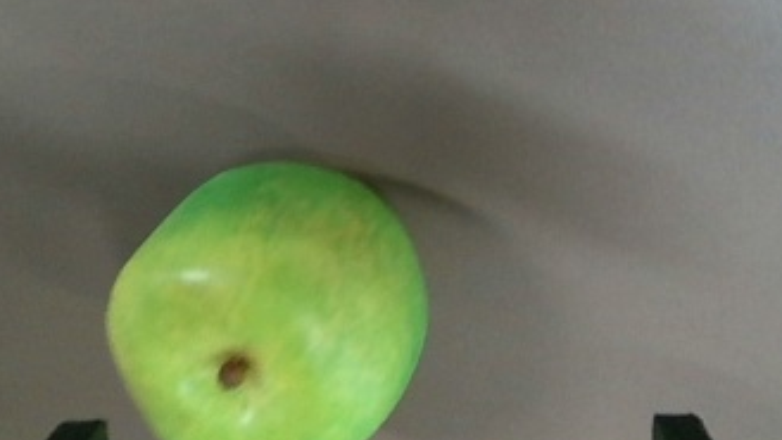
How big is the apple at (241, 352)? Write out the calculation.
True size ~ 8.0 cm
Edge pixels: (157, 437), (388, 207)
Apparent size = sqrt((388 - 157)**2 + (437 - 207)**2) = 326 px
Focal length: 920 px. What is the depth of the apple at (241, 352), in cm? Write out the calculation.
Distance from the camera = focal length * true size / apparent size = 920 * 8.0 / 326 = 22.6 cm
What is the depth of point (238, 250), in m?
0.212
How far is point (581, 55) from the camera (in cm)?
24.8
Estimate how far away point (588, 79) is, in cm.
24.9
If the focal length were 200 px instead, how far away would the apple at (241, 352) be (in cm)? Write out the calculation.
Distance from the camera = focal length * true size / apparent size = 200 * 8.0 / 326 = 4.9 cm
